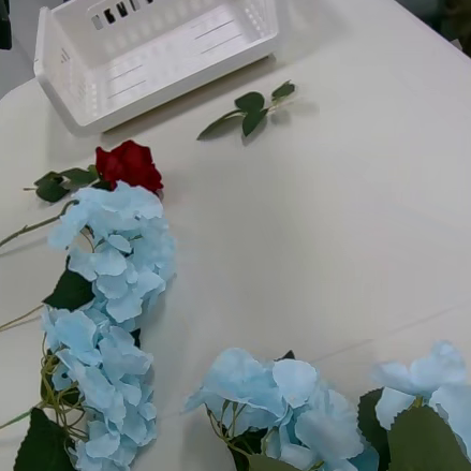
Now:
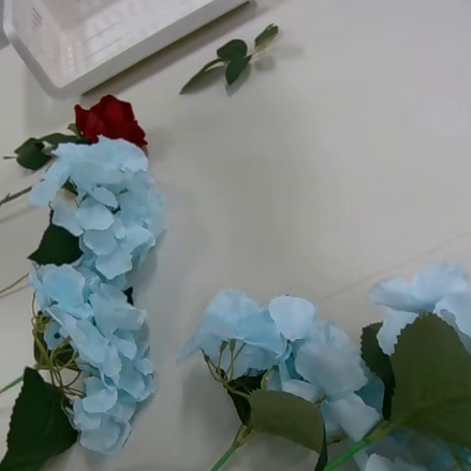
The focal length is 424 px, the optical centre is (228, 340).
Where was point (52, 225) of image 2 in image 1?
[67, 271]
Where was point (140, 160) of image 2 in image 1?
[155, 207]
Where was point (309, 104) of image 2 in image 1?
[321, 161]
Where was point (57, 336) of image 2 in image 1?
[64, 376]
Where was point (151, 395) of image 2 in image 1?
[153, 440]
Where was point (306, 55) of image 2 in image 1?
[320, 112]
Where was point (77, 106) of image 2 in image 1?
[98, 148]
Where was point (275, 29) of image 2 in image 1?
[291, 87]
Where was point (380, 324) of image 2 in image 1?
[379, 393]
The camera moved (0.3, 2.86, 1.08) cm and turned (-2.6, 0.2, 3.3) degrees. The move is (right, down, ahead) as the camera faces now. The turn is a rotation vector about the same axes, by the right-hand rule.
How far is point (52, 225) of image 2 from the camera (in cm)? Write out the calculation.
Same point in image 1: (67, 271)
Lens distortion: small
Corrected for the turn = (67, 271) rotated by (2.6, -0.2, -3.3) degrees = (60, 261)
Parallax in y = 261 − 225 = 36 px
Pixels from centre = 261 − 340 = -79 px
Depth = (focal length × move down − pixels from centre × move ahead) ÷ parallax = (424 × 2.86 − (-79) × 1.08) ÷ 36 = (1212.64 − (-85.32)) ÷ 36 = 1297.96 ÷ 36 = 36.1 cm
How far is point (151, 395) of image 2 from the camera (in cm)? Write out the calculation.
Same point in image 1: (153, 440)
Lens distortion: small
Corrected for the turn = (153, 440) rotated by (2.6, -0.2, -3.3) degrees = (157, 424)
Parallax in y = 424 − 395 = 29 px
Pixels from centre = 424 − 340 = 84 px
Depth = (focal length × move down − pixels from centre × move ahead) ÷ parallax = (424 × 2.86 − 84 × 1.08) ÷ 29 = (1212.64 − 90.72) ÷ 29 = 1121.92 ÷ 29 = 38.7 cm
